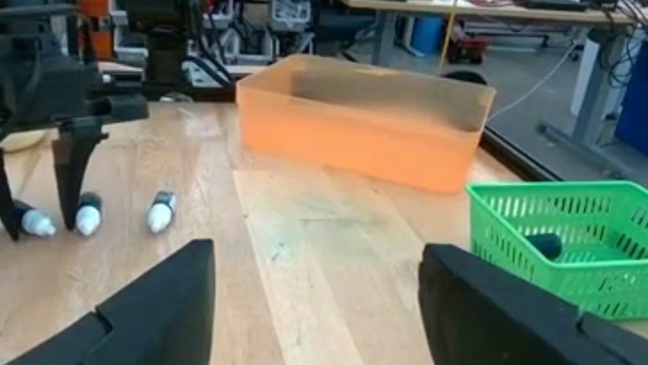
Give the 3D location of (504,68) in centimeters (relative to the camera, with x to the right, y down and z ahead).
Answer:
(144.4, -92.9, 484.0)

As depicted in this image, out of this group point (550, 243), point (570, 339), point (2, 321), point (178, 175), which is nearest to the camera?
point (570, 339)

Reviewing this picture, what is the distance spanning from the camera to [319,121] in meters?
0.59

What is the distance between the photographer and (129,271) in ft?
1.30

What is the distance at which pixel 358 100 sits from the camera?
2.530 ft

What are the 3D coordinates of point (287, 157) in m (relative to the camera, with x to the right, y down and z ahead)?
(-0.041, -0.027, 0.611)

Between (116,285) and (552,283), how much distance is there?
0.28m

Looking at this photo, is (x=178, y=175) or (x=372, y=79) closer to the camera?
(x=178, y=175)

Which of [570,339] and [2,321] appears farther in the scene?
[2,321]

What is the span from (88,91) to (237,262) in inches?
6.39

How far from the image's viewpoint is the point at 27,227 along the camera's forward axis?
1.361 feet

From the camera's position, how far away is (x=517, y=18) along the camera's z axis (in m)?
2.52

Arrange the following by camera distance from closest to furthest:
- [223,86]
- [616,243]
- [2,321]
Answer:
[2,321], [616,243], [223,86]

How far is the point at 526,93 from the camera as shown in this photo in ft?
13.44

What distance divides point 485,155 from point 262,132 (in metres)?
0.26

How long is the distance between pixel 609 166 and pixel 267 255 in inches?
116.35

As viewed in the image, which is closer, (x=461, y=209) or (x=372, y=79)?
(x=461, y=209)

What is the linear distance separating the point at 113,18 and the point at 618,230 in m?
2.37

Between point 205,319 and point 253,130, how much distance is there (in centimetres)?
53.5

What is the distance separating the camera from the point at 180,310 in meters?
0.08

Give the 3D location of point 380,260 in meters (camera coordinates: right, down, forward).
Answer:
(0.041, 0.060, 0.451)

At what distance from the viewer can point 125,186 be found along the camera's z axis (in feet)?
1.67

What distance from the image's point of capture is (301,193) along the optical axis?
540 mm
